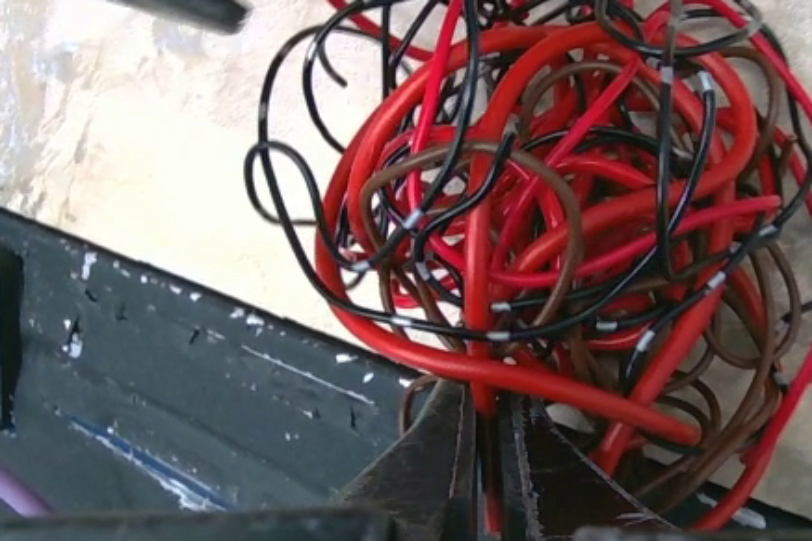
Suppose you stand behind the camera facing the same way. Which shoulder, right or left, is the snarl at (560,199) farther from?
left
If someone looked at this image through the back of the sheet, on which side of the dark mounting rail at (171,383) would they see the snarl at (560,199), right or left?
left
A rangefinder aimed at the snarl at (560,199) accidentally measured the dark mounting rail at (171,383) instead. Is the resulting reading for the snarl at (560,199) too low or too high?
too high
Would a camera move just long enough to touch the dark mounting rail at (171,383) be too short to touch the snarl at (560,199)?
no
